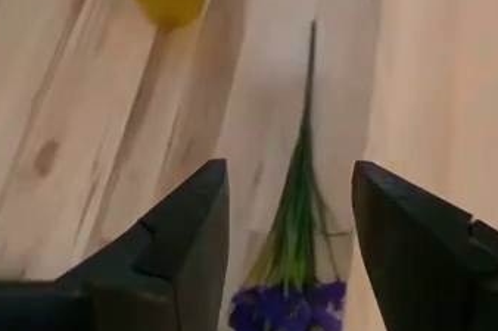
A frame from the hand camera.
The approach depth from the fingertips to the purple spray at 286,309 is about 15.7 cm.
The end-effector-frame vertical offset from the gripper line to the purple spray at 286,309 comes out to 19.5 cm down.
